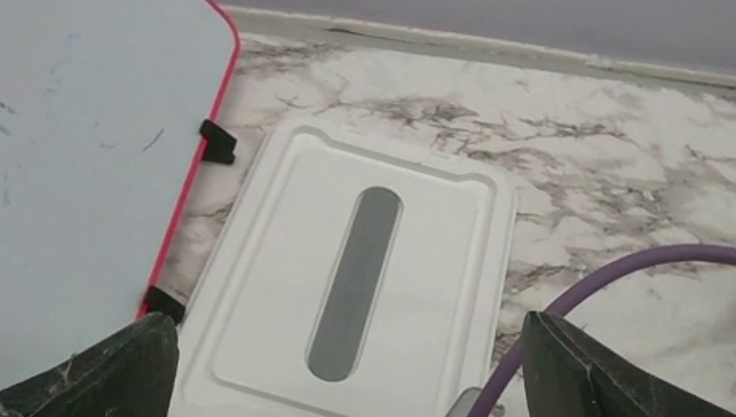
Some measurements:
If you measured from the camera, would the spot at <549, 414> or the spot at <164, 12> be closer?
the spot at <549, 414>
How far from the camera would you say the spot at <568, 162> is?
62.5 centimetres
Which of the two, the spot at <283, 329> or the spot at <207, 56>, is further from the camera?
the spot at <207, 56>
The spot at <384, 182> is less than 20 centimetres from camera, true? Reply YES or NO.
NO
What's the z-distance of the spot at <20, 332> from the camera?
39.7 centimetres
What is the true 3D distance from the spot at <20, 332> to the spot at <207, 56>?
27.5 centimetres
